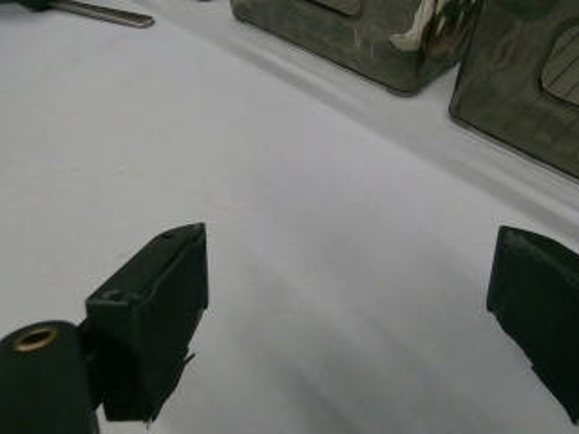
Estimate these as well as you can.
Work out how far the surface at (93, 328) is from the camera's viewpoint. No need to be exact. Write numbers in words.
Six centimetres.
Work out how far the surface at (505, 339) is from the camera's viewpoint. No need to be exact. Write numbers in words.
Twelve centimetres.
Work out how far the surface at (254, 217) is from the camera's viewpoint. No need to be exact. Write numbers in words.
Sixteen centimetres.
